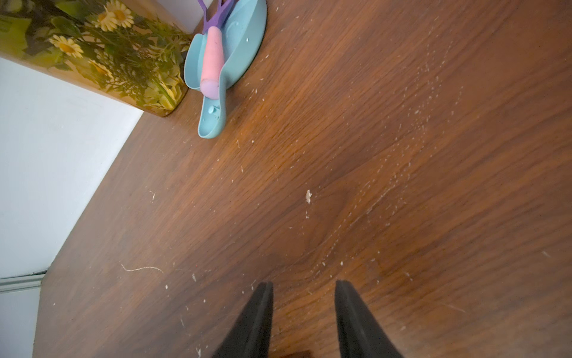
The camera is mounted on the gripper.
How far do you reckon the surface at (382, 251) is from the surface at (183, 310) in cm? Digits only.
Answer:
23.6
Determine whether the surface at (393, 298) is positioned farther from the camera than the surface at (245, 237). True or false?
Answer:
false
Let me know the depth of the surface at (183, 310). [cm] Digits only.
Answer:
23.4
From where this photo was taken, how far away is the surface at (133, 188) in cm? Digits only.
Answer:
39.4
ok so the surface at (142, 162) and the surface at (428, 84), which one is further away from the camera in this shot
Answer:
surface at (142, 162)
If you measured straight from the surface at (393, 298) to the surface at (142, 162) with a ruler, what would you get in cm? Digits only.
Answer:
46.1
